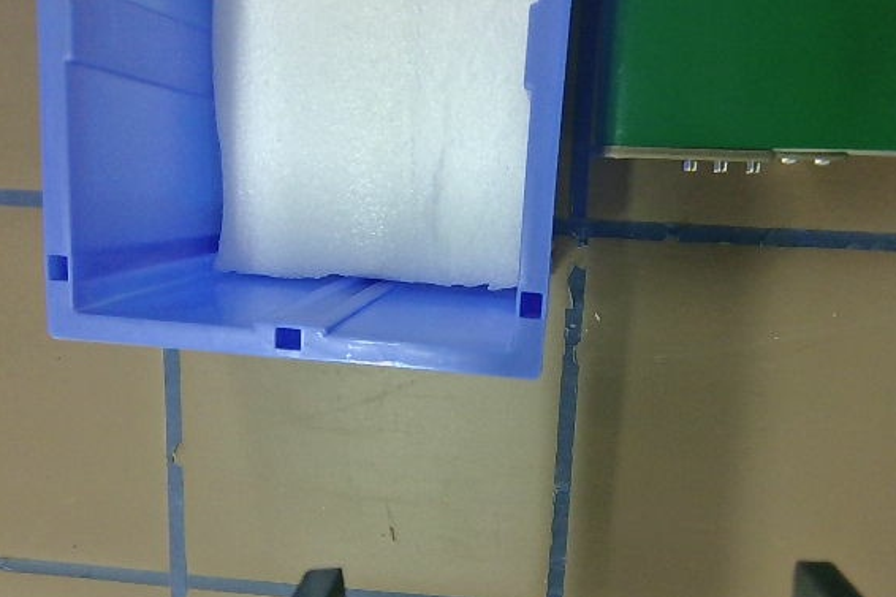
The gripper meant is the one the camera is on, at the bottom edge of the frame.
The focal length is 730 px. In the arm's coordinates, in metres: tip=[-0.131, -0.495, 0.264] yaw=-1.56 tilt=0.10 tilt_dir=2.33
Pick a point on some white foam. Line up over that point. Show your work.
White foam: at (372, 103)
Spot straight below the gripper: (561, 341)
Gap right in the image ≈ -0.100 m
Gap up in the image ≈ 0.130 m
Image right, in the arm's axes = (cos(yaw), sin(yaw)) = (cos(-1.56), sin(-1.56)) = (0.011, -1.000)
Image up, in the arm's axes = (-sin(yaw), cos(yaw)) = (1.000, 0.011)
Move = gap right * image right + gap up * image up = -0.100 * (0.011, -1.000) + 0.130 * (1.000, 0.011) = (0.129, 0.101) m
Target = tip + move = (-0.131, -0.495) + (0.129, 0.101) = (-0.002, -0.394) m
Distance to move = sqrt(0.129^2 + 0.101^2) = 0.164 m
Already lined up (within 0.02 m)? 0.164 >= 0.02, so no
